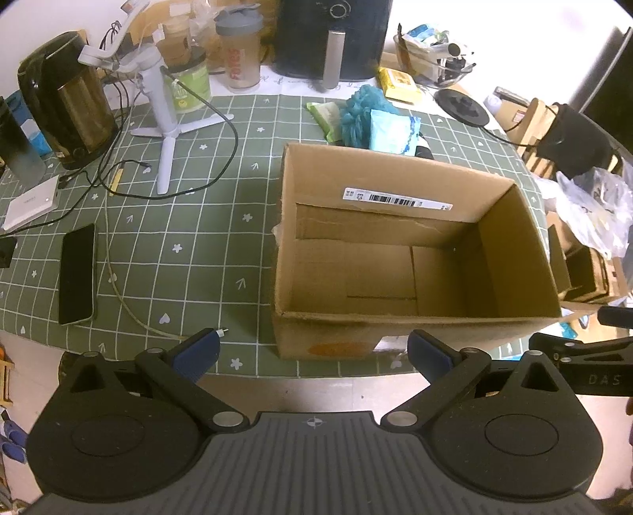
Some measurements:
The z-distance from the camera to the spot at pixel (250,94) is 53 centimeters.
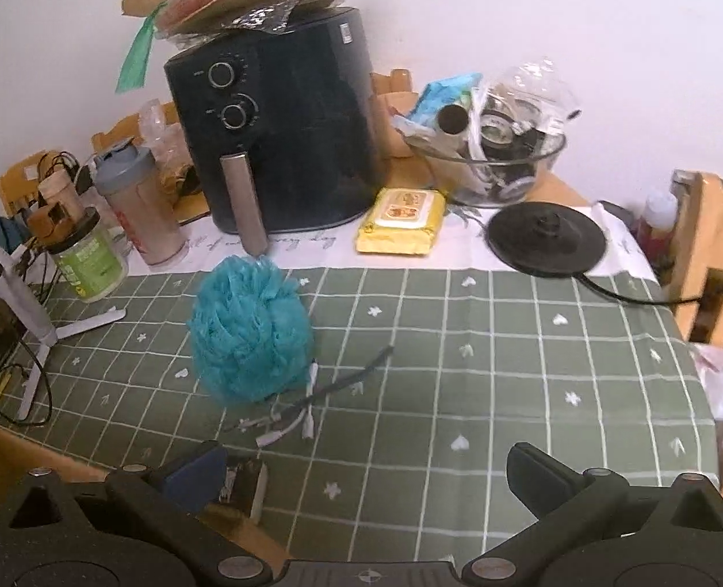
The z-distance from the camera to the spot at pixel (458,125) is 39 centimeters.
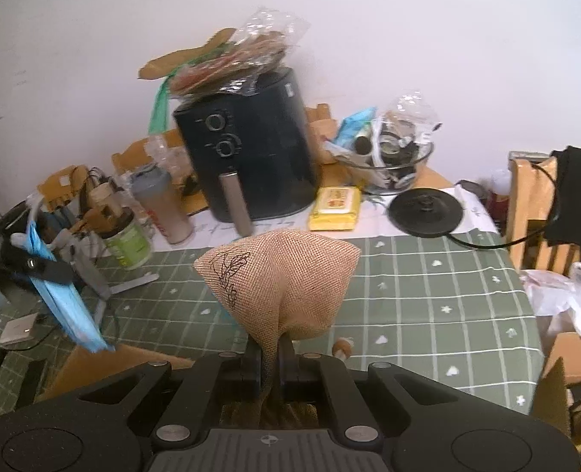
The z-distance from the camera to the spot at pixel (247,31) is 47 centimeters.
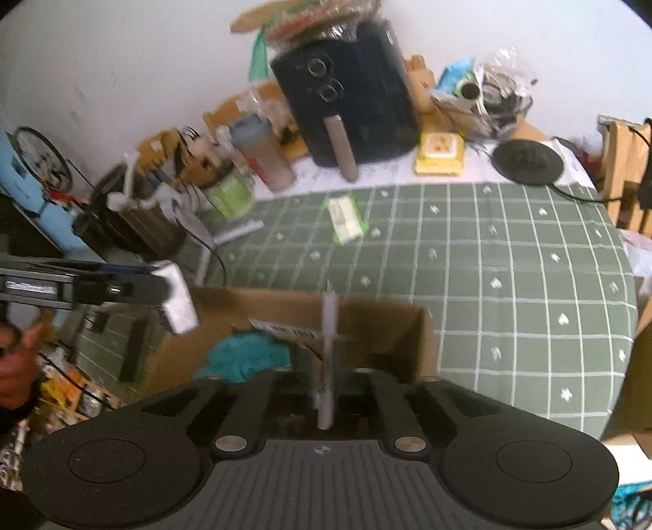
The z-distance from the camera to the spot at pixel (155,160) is 127 centimeters.
